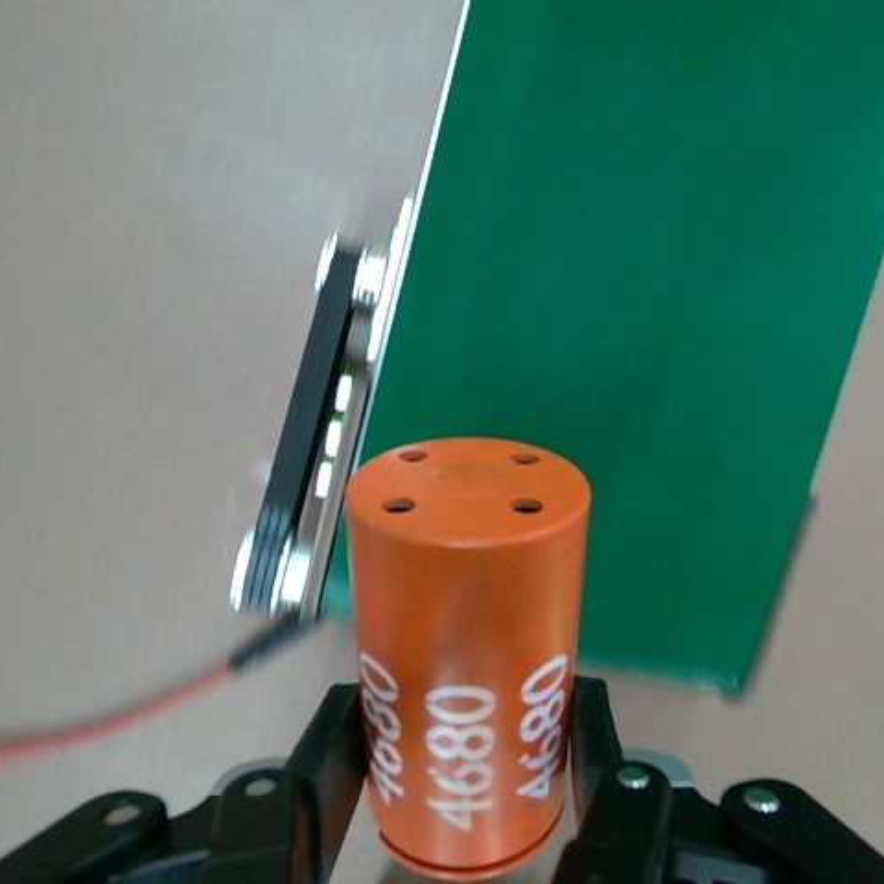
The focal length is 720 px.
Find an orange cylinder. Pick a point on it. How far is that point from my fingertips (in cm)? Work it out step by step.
Where the fingertips would meet: pixel (467, 719), depth ≈ 16.4 cm
Orange cylinder: pixel (466, 529), depth ≈ 11.3 cm
Forward = object depth - fingertip depth = 11.3 - 16.4 = -5.1 cm
Right of the fingertips ≈ 0.3 cm
Down from the fingertips ≈ -5.0 cm
Distance = √(forward² + right² + down²) = √((-5.1)² + 0.3² + (-5.0)²) = 7.1 cm
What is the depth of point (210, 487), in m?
0.28
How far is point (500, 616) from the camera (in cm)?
11.6
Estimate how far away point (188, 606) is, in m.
0.29
